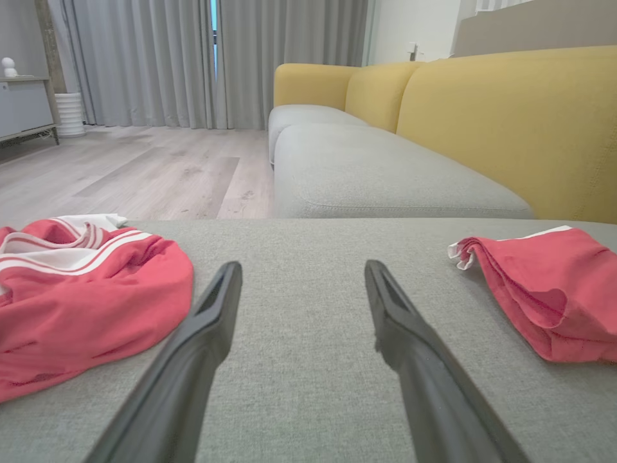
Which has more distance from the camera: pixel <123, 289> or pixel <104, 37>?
pixel <104, 37>
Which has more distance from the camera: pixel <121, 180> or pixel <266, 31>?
pixel <266, 31>
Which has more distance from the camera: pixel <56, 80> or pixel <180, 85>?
pixel <180, 85>
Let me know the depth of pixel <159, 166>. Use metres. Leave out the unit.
2.01
